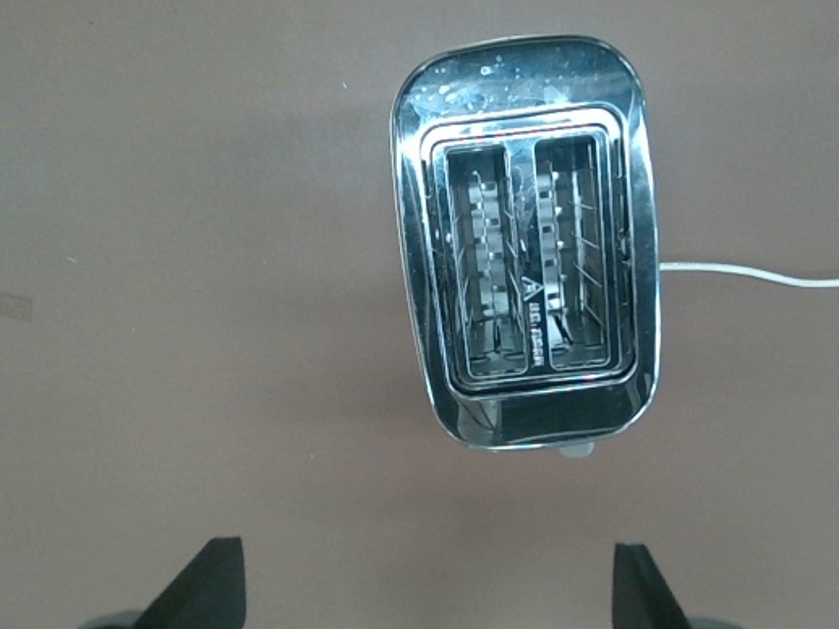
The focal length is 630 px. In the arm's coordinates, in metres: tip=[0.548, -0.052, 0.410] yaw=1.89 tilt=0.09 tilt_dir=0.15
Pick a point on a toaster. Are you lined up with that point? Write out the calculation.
Toaster: at (522, 310)
Spot straight below the gripper: (460, 345)
Offset right in the image: about 0.038 m
Offset up in the image: about 0.023 m
Image right, in the arm's axes = (cos(yaw), sin(yaw)) = (cos(1.89), sin(1.89)) = (-0.314, 0.949)
Image up, in the arm's axes = (-sin(yaw), cos(yaw)) = (-0.949, -0.314)
Move = offset right * image right + offset up * image up = 0.038 * (-0.314, 0.949) + 0.023 * (-0.949, -0.314) = (-0.034, 0.029) m
New position = tip + move = (0.548, -0.052) + (-0.034, 0.029) = (0.514, -0.023) m
Distance to move = sqrt((-0.034)^2 + 0.029^2) = 0.045 m
Lined up (within 0.02 m)? 0.045 >= 0.02, so no
